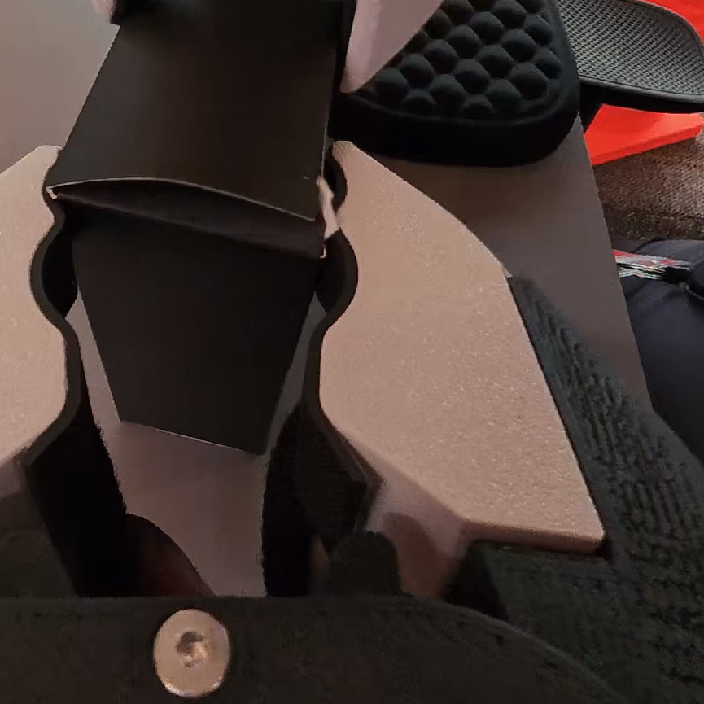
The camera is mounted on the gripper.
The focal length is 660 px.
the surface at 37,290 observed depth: 8.3 cm
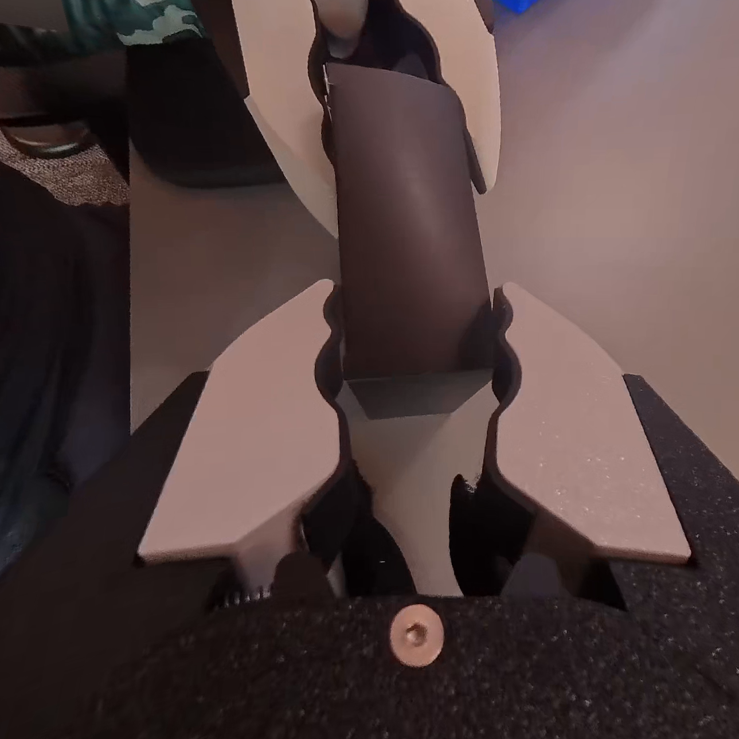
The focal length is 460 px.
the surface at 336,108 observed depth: 13.8 cm
